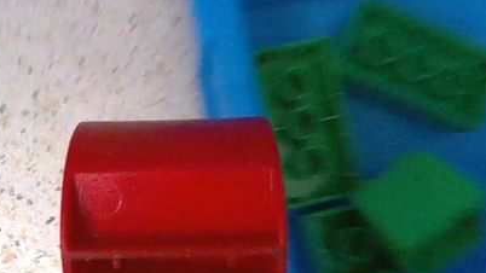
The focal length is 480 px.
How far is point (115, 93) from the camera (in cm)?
21.2
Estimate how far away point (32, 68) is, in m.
0.212
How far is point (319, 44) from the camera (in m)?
0.188
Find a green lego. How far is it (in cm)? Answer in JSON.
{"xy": [415, 65], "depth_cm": 19.0}
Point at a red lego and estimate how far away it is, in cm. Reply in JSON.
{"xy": [177, 238], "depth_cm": 6.5}
